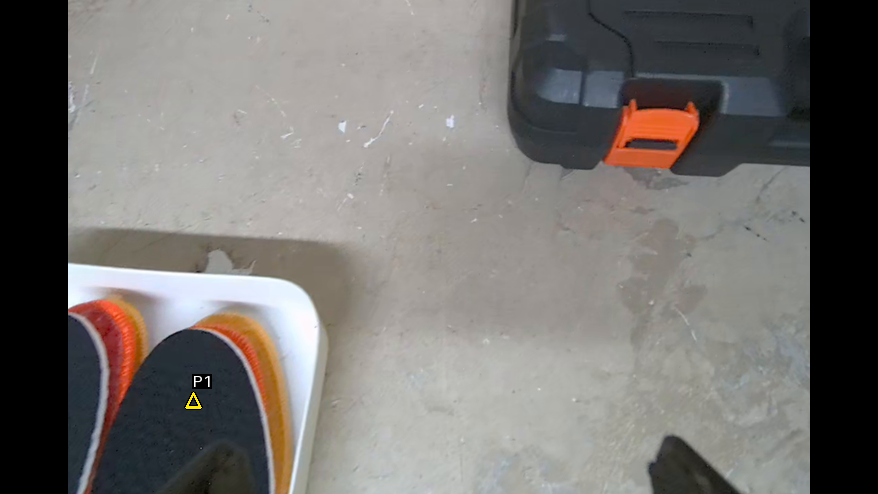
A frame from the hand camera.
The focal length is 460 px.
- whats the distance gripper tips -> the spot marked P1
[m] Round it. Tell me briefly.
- Estimated at 0.18 meters.
